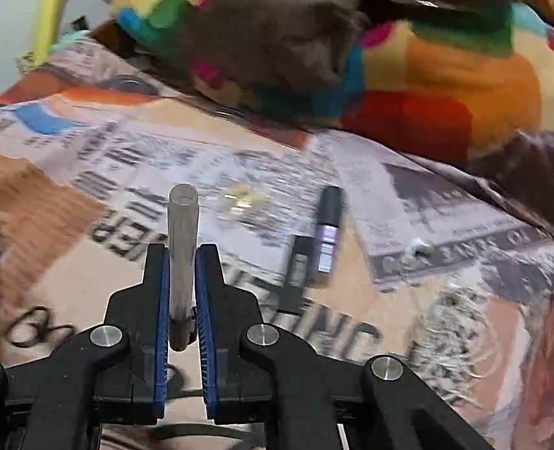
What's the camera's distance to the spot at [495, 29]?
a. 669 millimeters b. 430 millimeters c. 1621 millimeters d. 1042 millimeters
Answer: b.
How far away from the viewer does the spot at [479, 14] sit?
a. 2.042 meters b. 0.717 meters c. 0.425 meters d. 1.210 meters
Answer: c.
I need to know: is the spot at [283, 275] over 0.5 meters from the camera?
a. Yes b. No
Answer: b.
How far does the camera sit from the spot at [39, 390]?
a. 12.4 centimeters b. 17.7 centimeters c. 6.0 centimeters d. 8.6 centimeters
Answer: c.
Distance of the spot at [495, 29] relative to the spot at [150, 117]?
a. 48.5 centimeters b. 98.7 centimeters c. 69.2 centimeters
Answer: a.
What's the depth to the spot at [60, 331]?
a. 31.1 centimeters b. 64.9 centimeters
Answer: a.
